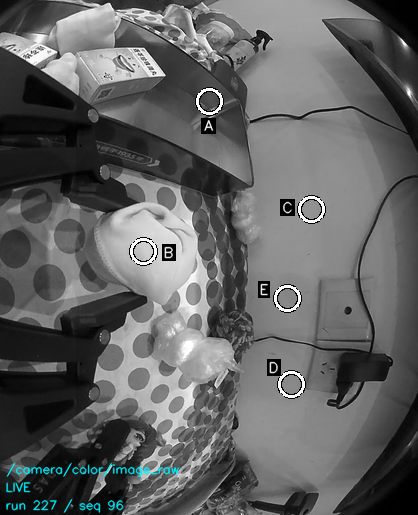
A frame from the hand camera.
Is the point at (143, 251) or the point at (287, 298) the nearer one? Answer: the point at (143, 251)
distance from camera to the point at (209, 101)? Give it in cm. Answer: 23.1cm
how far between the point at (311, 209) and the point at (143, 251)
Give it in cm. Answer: 25.9cm
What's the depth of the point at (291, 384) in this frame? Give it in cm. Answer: 23.5cm
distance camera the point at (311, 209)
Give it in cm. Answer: 25.2cm
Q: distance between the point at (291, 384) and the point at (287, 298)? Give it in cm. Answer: 14.5cm
